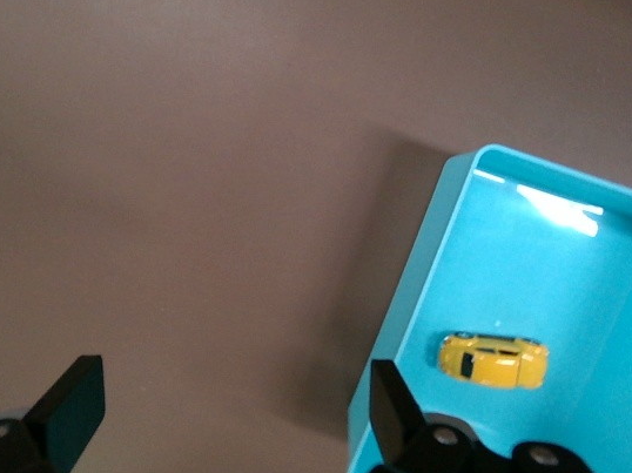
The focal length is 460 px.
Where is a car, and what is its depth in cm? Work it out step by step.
Pixel: (492, 358)
Opposite edges: (438, 357), (547, 366)
Span in pixels = sqrt((547 - 438)^2 + (366 - 357)^2) = 109 px
Actual span: about 10.4 cm
Depth = focal length * actual span / span in pixels = 460 * 10.4 / 109 = 43.9 cm
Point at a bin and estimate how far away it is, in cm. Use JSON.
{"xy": [421, 284], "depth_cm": 38.2}
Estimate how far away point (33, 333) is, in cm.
50.8
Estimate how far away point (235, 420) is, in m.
0.503
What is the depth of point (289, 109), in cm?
46.0
